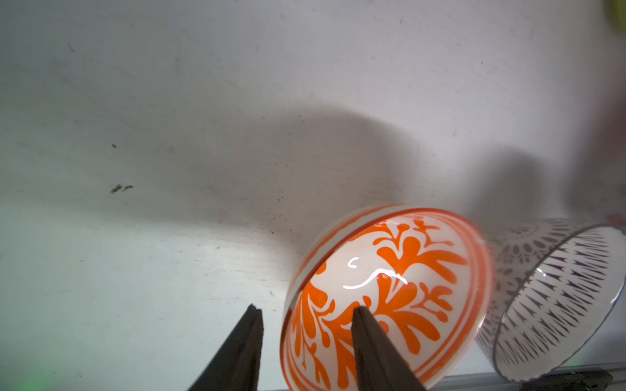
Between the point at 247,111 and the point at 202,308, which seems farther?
the point at 202,308

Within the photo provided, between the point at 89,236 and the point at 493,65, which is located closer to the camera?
the point at 89,236

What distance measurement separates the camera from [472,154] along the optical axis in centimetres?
15.6

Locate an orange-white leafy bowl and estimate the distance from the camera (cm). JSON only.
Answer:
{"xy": [389, 287], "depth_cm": 15.7}

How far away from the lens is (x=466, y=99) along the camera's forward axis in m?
0.142

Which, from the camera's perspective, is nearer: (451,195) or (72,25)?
(72,25)

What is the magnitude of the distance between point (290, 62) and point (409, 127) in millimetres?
81

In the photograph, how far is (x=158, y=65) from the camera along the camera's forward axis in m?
0.102

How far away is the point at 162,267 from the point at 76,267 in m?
0.041

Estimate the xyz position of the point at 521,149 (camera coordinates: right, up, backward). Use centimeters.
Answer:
(16.0, 3.1, -16.6)

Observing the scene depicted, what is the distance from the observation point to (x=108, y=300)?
0.128 m

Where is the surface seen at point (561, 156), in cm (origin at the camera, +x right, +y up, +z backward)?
(20.5, 2.8, -17.9)

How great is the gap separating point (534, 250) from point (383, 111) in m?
0.122

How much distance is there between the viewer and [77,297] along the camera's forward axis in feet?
0.405

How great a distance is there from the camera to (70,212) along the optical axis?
111 mm

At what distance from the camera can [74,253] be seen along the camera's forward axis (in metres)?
0.117

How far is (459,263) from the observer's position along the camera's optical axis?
0.432 feet

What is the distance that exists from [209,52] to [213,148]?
4.3 cm
